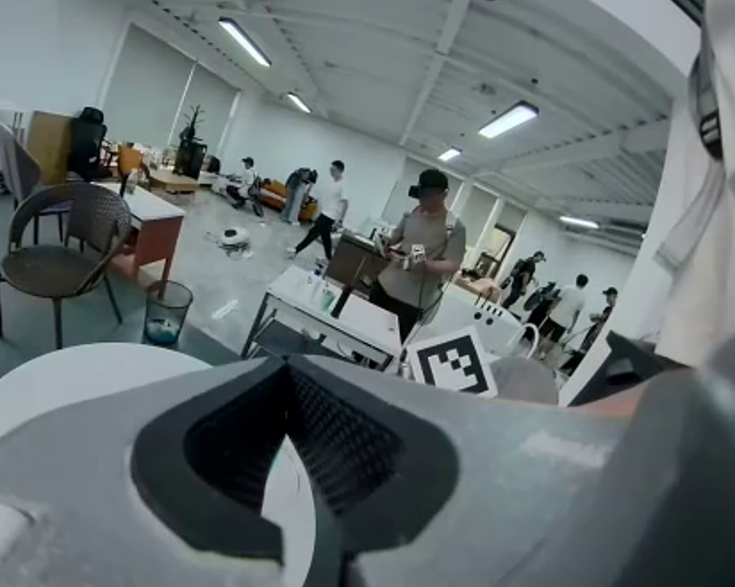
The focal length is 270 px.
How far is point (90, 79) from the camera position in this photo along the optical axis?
1.434 m

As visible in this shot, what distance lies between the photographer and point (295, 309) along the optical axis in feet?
4.296

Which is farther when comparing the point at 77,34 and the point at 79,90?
the point at 79,90

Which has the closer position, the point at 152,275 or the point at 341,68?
the point at 152,275

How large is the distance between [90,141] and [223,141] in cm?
283.1

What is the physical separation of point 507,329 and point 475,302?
0.614m

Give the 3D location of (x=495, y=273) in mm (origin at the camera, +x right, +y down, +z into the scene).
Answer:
(2520, -305, 5398)

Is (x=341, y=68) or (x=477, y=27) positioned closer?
(x=477, y=27)

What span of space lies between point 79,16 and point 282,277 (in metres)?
3.929

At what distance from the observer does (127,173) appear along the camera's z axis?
3.604 feet

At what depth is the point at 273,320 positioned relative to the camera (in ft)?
5.517

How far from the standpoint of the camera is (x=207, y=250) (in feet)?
9.107

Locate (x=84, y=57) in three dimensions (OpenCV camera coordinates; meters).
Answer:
(-3.234, -2.680, 1.186)

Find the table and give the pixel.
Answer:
(45, 386)

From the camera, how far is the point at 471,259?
211.69 inches

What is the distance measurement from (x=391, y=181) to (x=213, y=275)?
364.1cm

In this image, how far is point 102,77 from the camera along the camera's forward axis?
5.183ft

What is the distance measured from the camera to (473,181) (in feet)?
16.277
